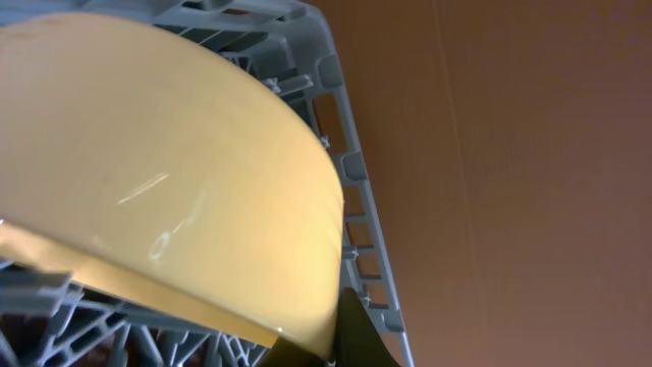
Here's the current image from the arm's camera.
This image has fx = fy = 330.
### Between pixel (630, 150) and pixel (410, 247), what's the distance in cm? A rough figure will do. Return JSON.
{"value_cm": 29}

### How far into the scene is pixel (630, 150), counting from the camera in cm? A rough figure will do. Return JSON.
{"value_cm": 38}

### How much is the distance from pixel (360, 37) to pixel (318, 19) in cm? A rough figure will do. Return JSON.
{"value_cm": 17}

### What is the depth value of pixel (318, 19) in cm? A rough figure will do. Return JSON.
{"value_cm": 29}

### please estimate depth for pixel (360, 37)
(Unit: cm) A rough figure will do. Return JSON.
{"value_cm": 44}

